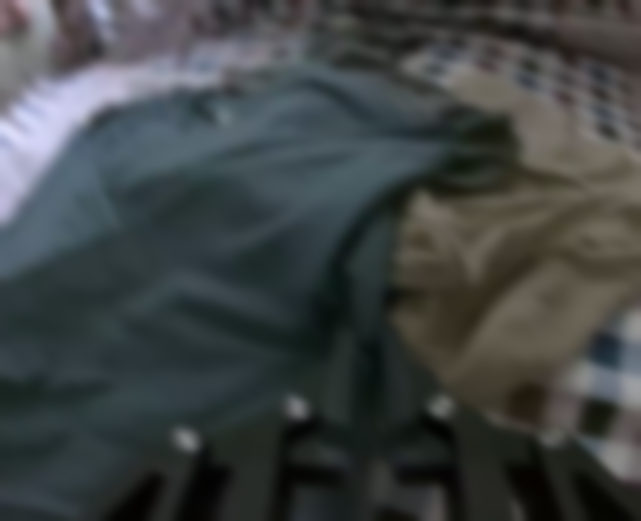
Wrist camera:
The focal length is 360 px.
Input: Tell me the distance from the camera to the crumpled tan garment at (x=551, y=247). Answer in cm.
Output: around 19.7 cm
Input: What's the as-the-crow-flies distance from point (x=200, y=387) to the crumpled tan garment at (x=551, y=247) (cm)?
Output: around 21.6 cm
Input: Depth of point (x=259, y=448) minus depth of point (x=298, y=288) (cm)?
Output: around -7.8 cm
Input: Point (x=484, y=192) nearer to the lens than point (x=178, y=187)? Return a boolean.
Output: false
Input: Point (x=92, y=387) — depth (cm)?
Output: around 16.3 cm
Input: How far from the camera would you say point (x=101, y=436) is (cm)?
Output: around 15.1 cm
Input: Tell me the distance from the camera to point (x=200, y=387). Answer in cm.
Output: around 15.1 cm
